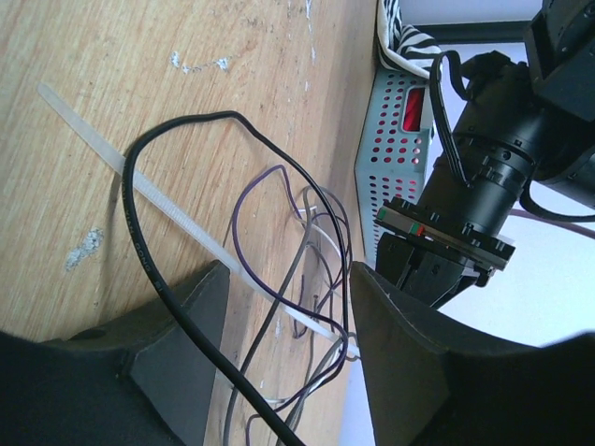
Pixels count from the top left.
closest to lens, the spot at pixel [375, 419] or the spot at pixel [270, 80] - The spot at pixel [375, 419]
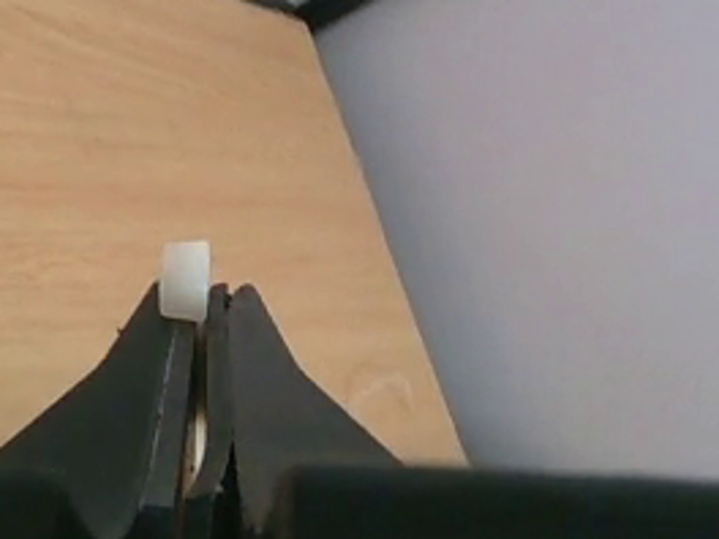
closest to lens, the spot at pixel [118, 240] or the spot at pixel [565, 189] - The spot at pixel [118, 240]
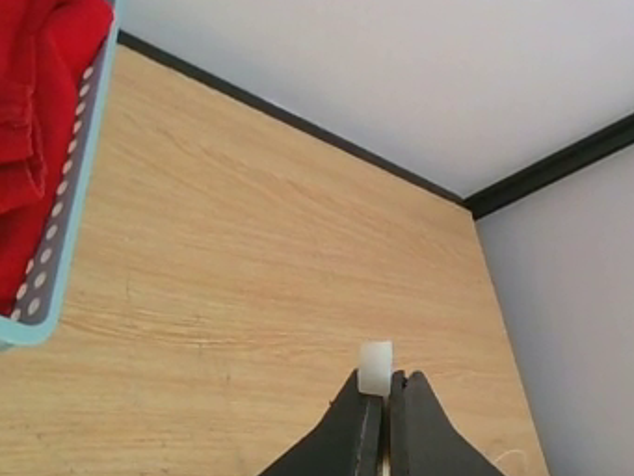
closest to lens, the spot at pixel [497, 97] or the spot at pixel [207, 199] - The spot at pixel [207, 199]
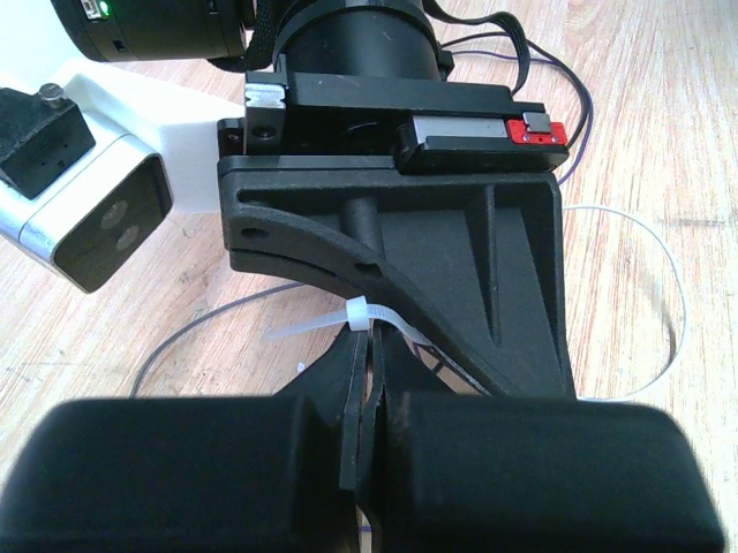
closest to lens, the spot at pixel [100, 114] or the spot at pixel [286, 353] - The spot at pixel [100, 114]
